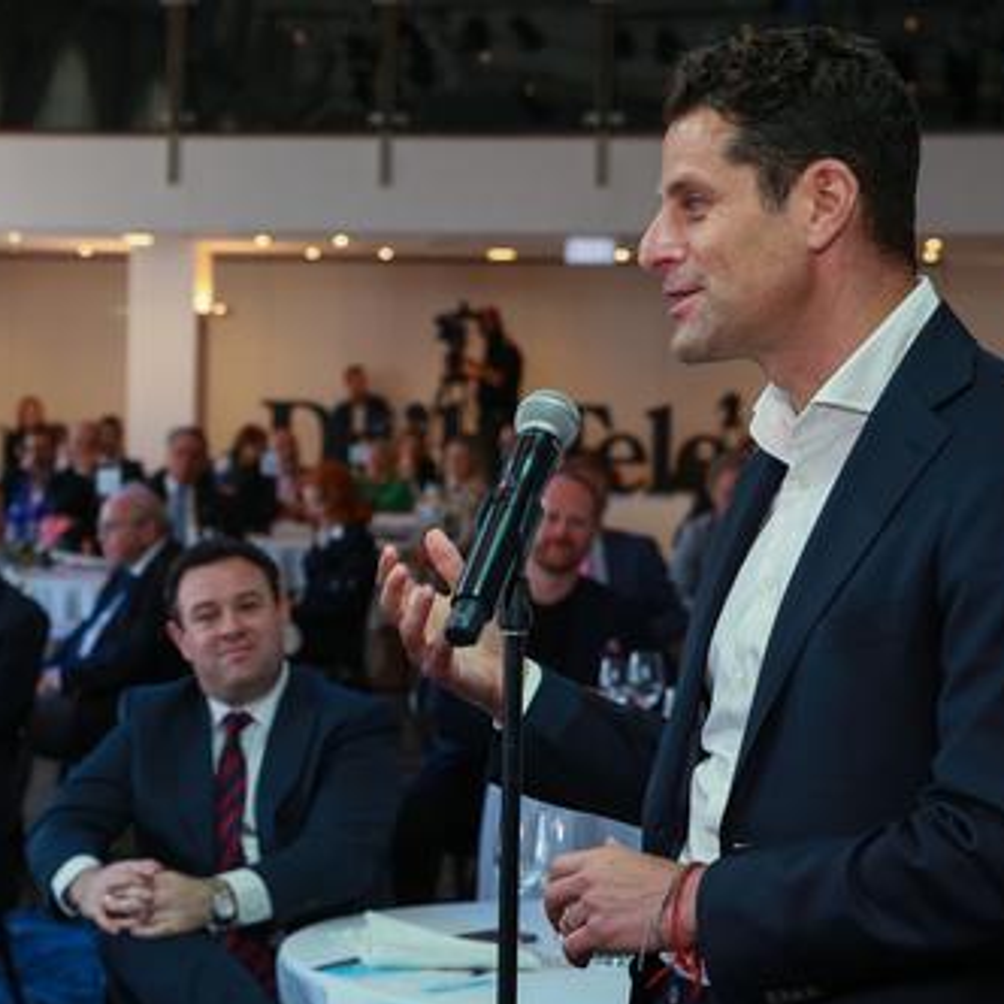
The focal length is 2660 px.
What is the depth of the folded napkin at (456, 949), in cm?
390.4
